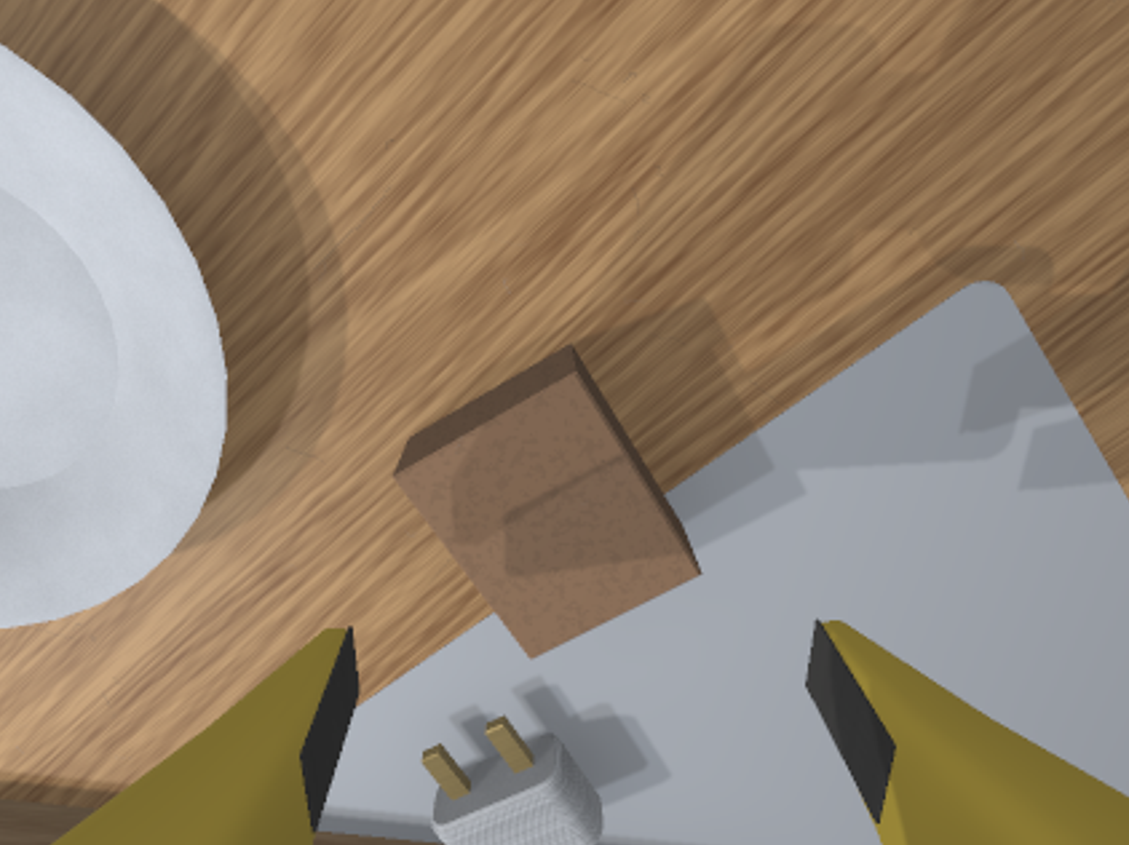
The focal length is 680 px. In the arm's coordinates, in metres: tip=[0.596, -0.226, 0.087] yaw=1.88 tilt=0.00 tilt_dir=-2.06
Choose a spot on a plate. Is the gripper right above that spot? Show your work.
Plate: pixel (14, 340)
Going straight down, the gripper lands at: (576, 581)
Offset right in the picture ≈ -0.137 m
Offset up in the picture ≈ 0.055 m
Picture right, in the arm's axes = (cos(yaw), sin(yaw)) = (cos(1.88), sin(1.88)) = (-0.304, 0.953)
Picture up, in the arm's axes = (-sin(yaw), cos(yaw)) = (-0.953, -0.304)
Move = offset right × picture right + offset up × picture up = -0.137 × (-0.304, 0.953) + 0.055 × (-0.953, -0.304) = (-0.011, -0.147) m
New position = tip + move = (0.596, -0.226) + (-0.011, -0.147) = (0.585, -0.373) m
Length of the move = √((-0.011)² + (-0.147)²) = 0.147 m
Lined up (within 0.02 m)? 0.147 ≥ 0.02, so no
